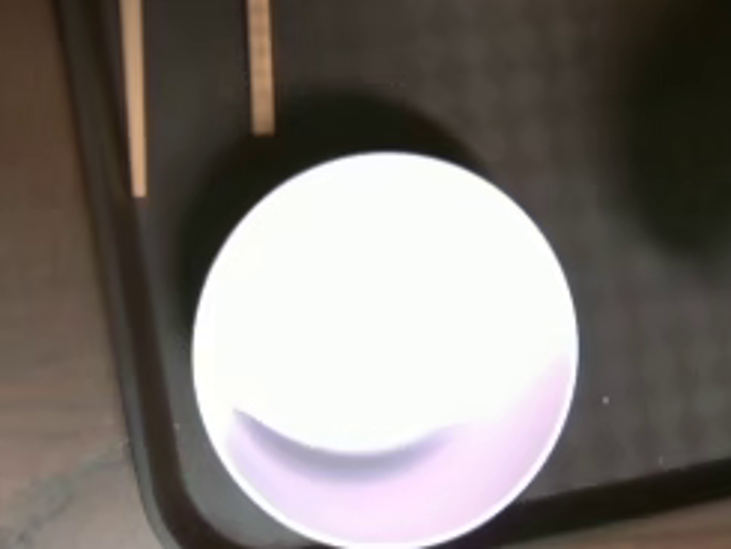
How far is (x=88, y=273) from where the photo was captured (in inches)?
12.51

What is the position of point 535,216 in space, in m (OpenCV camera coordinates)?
(0.059, -0.021, 0.362)

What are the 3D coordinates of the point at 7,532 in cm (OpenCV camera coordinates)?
(-12.0, 8.7, 31.0)

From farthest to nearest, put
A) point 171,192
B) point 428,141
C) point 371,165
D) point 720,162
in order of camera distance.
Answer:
point 720,162, point 428,141, point 171,192, point 371,165

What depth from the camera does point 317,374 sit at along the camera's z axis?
1.095 ft

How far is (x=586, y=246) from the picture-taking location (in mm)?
368

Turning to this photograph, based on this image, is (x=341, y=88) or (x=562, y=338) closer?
(x=562, y=338)

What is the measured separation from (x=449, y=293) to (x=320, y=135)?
70 millimetres

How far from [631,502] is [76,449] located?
20.2cm

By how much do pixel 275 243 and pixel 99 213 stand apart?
6.0cm

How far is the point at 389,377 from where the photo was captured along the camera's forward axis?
340mm

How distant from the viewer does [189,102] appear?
12.87 inches

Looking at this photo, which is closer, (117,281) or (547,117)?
(117,281)

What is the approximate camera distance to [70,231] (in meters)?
0.316

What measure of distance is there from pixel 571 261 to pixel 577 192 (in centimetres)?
2.5

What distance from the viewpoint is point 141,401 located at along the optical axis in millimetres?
320

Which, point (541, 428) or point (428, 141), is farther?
point (428, 141)

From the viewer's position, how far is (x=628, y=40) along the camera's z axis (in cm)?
37.4

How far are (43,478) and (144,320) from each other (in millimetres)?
63

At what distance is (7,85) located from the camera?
12.27 inches

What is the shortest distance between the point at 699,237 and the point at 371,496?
0.529 ft

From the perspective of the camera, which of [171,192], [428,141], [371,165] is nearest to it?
[371,165]

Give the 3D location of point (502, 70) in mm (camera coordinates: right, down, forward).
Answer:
(47, -73, 359)
